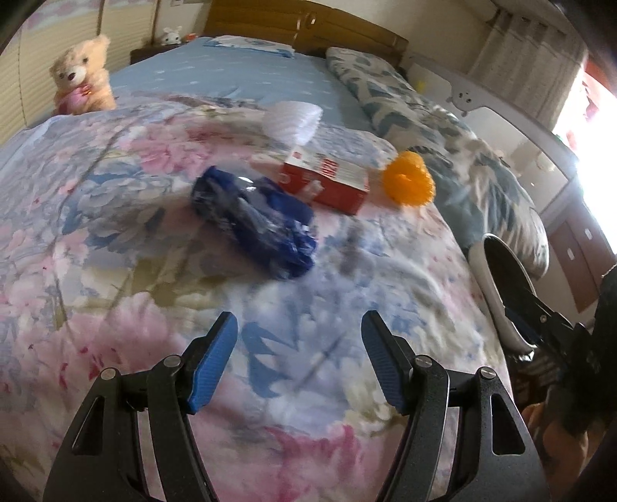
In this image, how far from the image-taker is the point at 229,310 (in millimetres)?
146

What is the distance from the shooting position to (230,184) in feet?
0.480

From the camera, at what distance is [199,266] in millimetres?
158

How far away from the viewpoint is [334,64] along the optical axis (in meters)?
1.215

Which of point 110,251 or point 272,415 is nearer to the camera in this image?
point 272,415

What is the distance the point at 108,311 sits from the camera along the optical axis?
0.117 meters

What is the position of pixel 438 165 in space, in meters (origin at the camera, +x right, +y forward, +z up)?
(0.275, 0.381, 0.171)

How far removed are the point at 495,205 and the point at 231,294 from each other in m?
0.541

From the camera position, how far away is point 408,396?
6.1cm

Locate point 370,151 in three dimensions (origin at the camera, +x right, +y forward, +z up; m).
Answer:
(0.116, 0.343, 0.162)

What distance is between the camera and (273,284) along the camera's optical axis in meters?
0.166

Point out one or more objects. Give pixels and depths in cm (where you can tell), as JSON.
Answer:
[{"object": "foam net", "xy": [292, 123]}, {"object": "wrapper", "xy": [255, 222], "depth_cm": 14.5}, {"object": "bear", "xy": [83, 77]}, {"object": "box", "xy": [328, 182], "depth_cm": 21.4}, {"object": "quilt", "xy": [116, 232], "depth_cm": 15.1}]

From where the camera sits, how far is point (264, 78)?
75.5 centimetres

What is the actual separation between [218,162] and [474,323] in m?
0.325

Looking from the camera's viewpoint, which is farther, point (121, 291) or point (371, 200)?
point (371, 200)

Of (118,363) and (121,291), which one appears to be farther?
(121,291)

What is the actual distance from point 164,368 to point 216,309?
0.076m

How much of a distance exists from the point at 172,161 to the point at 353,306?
228 millimetres
